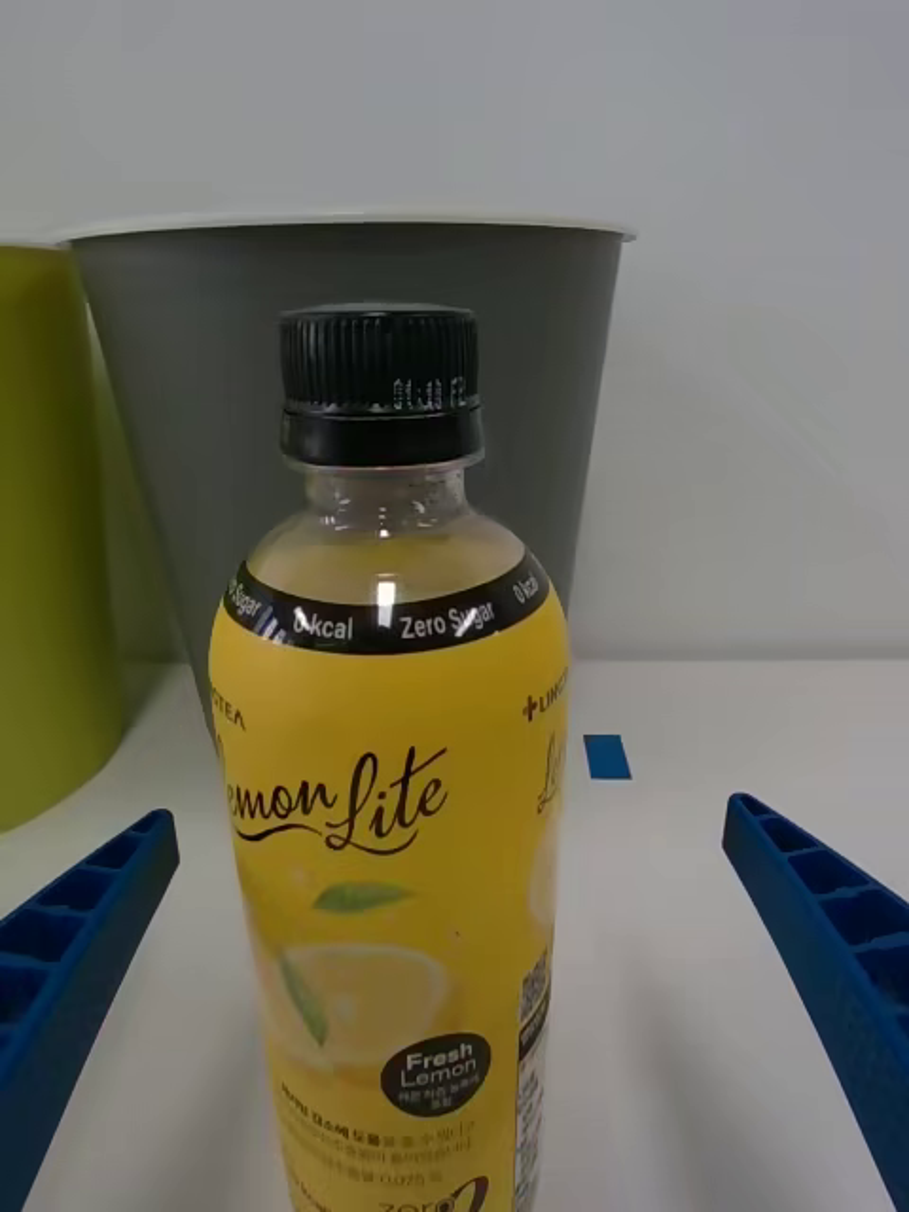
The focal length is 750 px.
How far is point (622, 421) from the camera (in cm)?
40.2
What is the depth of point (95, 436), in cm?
33.1
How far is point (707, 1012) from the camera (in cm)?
23.3
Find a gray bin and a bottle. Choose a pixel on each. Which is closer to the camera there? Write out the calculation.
Gray bin: pixel (190, 343), depth ≈ 21.3 cm
Bottle: pixel (389, 705), depth ≈ 10.2 cm
Comparison: 10.2 < 21.3
Answer: bottle
